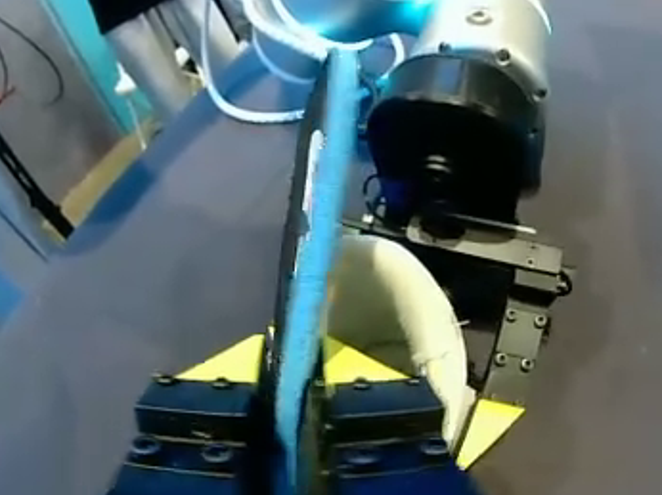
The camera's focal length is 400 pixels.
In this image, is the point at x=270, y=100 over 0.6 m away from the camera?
no
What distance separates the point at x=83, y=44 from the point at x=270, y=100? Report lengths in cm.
213.7 cm
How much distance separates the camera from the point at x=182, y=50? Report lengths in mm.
1266 mm
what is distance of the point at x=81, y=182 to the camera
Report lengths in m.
2.021 m
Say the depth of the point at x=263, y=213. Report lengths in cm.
31.7 cm
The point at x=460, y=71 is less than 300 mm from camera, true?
yes
